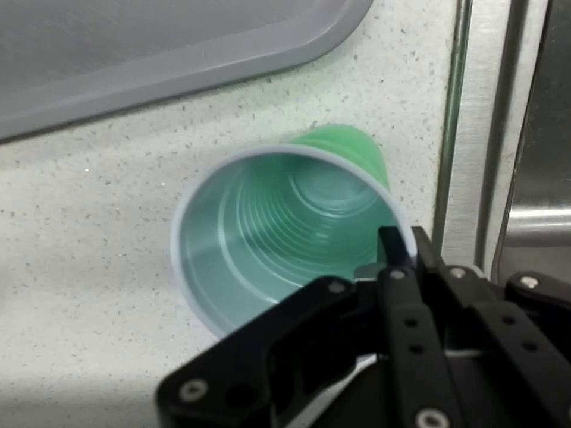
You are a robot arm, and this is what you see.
(1) Nearer to camera: the point at (260, 280), or the point at (175, 112)?
Solution: The point at (260, 280).
(2) What's the camera's distance to the point at (543, 108)?
Solution: 36.8 cm.
(3) I'm trying to tell which is farther from the camera, the point at (563, 138) or the point at (274, 322).
Solution: The point at (563, 138).
